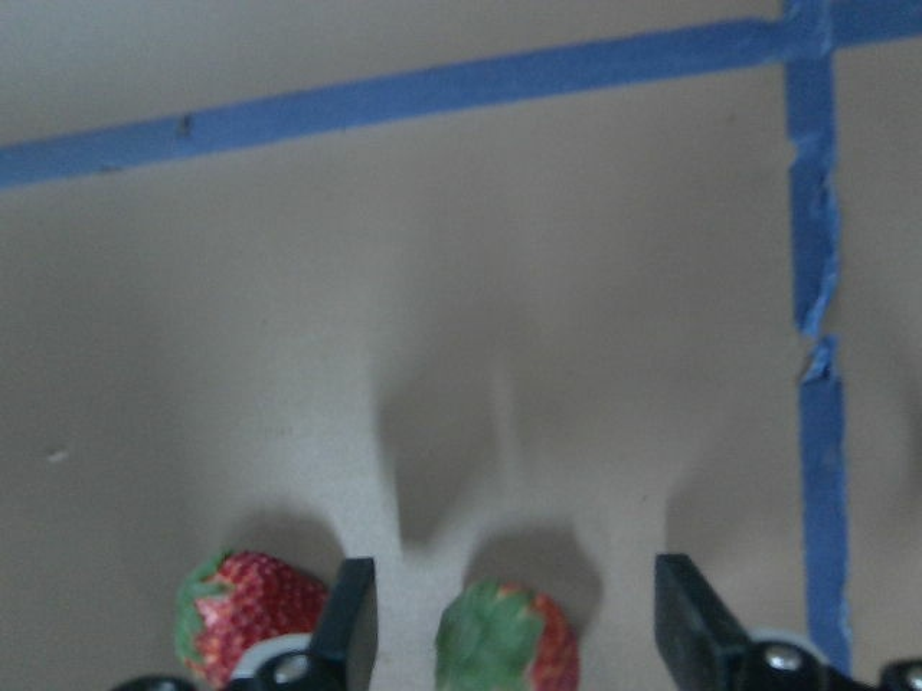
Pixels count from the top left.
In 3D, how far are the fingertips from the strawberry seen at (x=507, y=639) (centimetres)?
approx 2.2 cm

